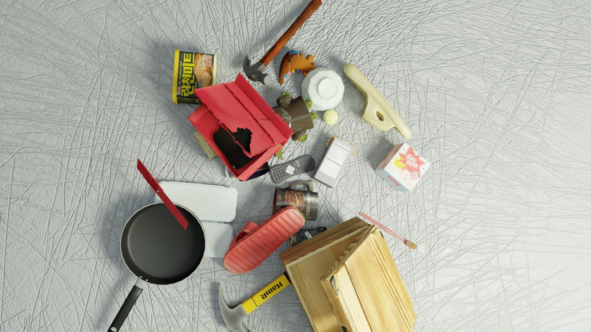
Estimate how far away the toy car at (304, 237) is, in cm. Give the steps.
Endpoints: (288, 244), (325, 226)
Real span: about 10.7 cm
Span in pixels = sqrt((325 - 288)^2 + (244 - 226)^2) = 41 px
Focal length: about 420 px
Depth = focal length * real span / span in pixels = 420 * 10.7 / 41 = 109.6 cm
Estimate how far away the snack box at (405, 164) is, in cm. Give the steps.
Endpoints: (414, 150), (388, 182)
Real span: about 11.1 cm
Span in pixels = sqrt((414 - 388)^2 + (182 - 150)^2) = 41 px
Depth = focal length * real span / span in pixels = 420 * 11.1 / 41 = 113.7 cm
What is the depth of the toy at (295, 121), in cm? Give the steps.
Endpoints: (282, 92), (282, 159)
Real span: about 17.2 cm
Span in pixels = 159 - 92 = 67 px
Depth = focal length * real span / span in pixels = 420 * 17.2 / 67 = 107.8 cm
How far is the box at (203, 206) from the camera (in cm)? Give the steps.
Endpoints: (164, 191), (237, 191)
Real span: about 18.6 cm
Span in pixels = 237 - 164 = 73 px
Depth = focal length * real span / span in pixels = 420 * 18.6 / 73 = 107.0 cm
